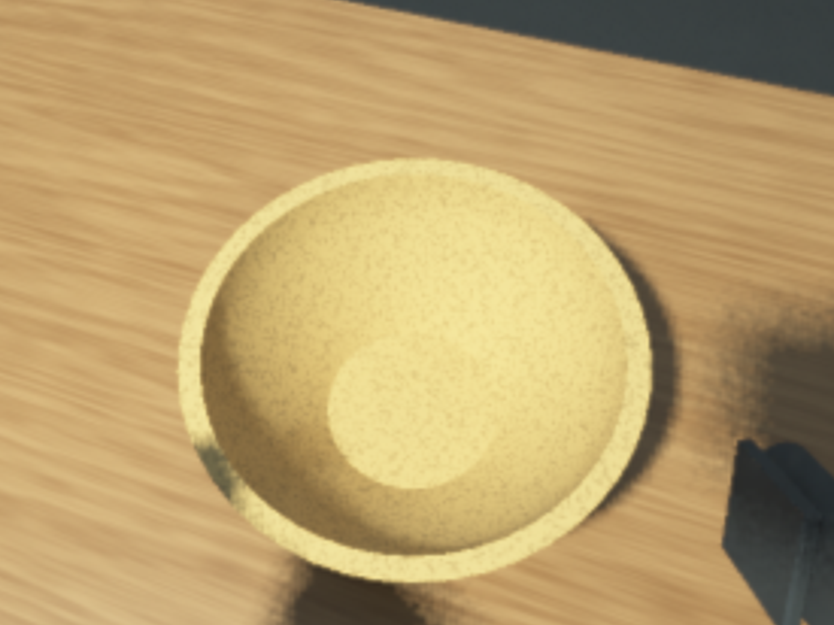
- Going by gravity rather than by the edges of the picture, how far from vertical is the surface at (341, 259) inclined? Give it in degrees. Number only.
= 36
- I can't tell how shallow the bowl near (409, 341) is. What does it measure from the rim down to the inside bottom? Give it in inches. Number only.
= 1.4
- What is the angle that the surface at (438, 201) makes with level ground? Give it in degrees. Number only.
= 66
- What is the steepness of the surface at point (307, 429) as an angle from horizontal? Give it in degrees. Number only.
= 47
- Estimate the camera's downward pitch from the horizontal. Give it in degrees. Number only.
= 61
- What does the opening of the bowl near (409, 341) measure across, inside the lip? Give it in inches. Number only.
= 3.6
